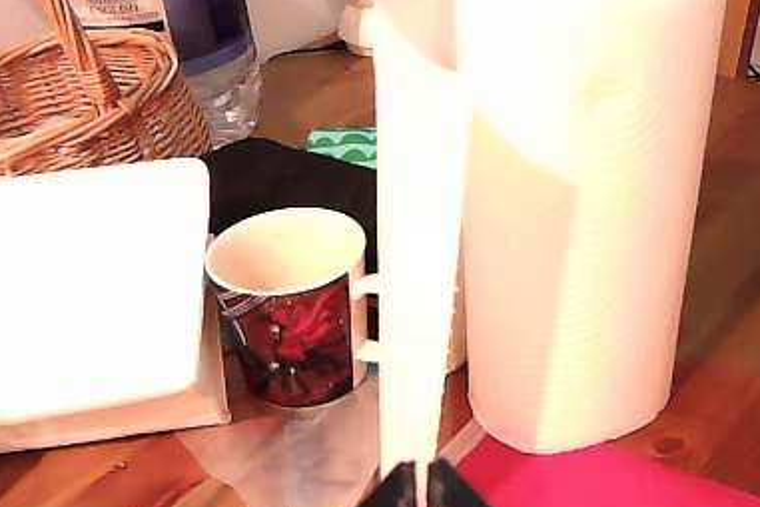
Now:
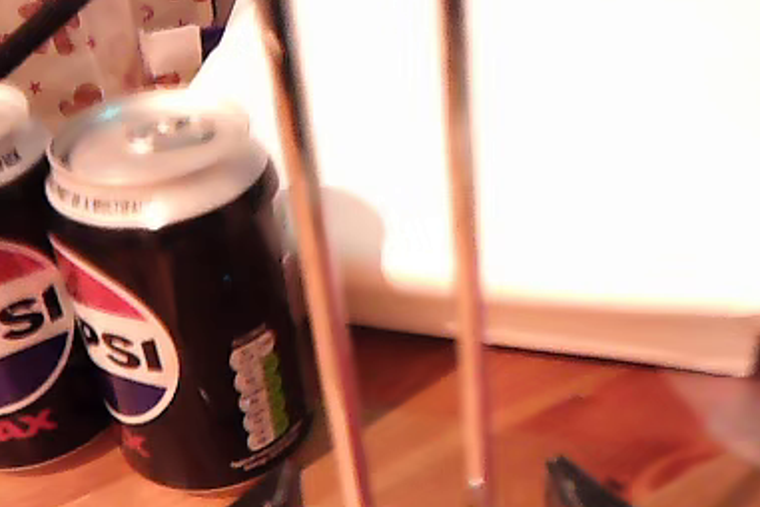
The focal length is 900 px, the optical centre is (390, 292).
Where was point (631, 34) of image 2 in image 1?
[102, 215]
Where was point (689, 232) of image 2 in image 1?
[139, 346]
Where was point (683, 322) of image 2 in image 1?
[150, 403]
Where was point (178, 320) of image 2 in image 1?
out of view
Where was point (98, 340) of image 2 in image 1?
out of view
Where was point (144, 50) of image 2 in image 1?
out of view
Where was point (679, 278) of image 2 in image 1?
[133, 378]
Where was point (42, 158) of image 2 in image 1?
out of view
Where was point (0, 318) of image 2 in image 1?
out of view
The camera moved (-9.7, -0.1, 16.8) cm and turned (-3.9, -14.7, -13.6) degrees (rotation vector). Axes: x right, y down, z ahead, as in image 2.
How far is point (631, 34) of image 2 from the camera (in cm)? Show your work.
Same point in image 1: (102, 215)
Lens distortion: small
Corrected for the turn = (102, 215) rotated by (3.9, 14.7, 13.6) degrees = (371, 121)
Parallax in x = 371 − 631 = -260 px
Pixels from centre = 371 − 390 = -19 px
Depth = (focal length × move right − pixels from centre × move ahead) ÷ parallax = (900 × (-9.7) − (-19) × 16.8) ÷ (-260) = (-8730 − (-319.2)) ÷ (-260) = -8410.8 ÷ (-260) = 32.3 cm
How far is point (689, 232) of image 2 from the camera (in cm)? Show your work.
Same point in image 1: (139, 346)
Lens distortion: small
Corrected for the turn = (139, 346) rotated by (3.9, 14.7, 13.6) degrees = (376, 253)
Parallax in x = 376 − 689 = -313 px
Pixels from centre = 376 − 390 = -14 px
Depth = (focal length × move right − pixels from centre × move ahead) ÷ parallax = (900 × (-9.7) − (-14) × 16.8) ÷ (-313) = (-8730 − (-235.2)) ÷ (-313) = -8494.8 ÷ (-313) = 27.1 cm
